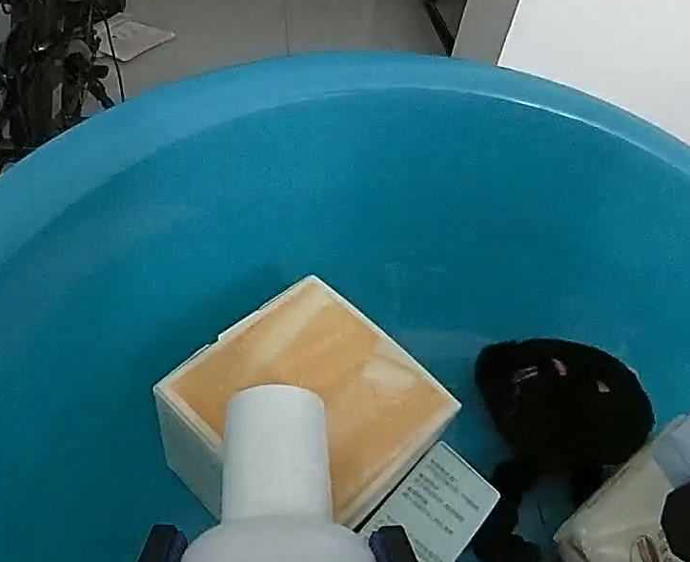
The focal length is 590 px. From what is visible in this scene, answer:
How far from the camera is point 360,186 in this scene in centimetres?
19.1

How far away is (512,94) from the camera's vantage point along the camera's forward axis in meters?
0.190

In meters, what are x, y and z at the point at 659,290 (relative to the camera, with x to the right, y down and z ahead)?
(0.121, -0.001, 0.204)

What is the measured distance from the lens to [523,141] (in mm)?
195

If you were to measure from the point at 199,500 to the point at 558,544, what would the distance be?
0.384 feet

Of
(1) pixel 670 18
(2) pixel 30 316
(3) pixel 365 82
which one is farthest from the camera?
(1) pixel 670 18

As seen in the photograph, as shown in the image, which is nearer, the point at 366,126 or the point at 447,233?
the point at 366,126

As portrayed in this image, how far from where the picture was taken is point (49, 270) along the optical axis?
0.127m

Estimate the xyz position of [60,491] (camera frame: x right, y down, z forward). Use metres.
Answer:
(-0.074, 0.053, 0.132)

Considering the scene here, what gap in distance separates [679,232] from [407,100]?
0.365 feet

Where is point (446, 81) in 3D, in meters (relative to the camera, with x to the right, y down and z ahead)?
(0.035, -0.068, 0.188)

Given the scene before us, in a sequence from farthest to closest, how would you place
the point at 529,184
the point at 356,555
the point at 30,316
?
the point at 529,184, the point at 30,316, the point at 356,555

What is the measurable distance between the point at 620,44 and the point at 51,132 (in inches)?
51.67

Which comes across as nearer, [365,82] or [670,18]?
[365,82]

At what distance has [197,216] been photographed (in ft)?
0.531

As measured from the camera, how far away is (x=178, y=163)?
5.95 inches

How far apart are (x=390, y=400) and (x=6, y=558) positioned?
105mm

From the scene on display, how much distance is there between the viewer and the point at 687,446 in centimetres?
11.4

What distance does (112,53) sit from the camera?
1608 millimetres

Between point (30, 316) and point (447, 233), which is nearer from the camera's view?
point (30, 316)

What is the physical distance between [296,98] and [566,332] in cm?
13.5

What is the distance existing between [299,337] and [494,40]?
55.38 inches

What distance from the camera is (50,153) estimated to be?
139 mm
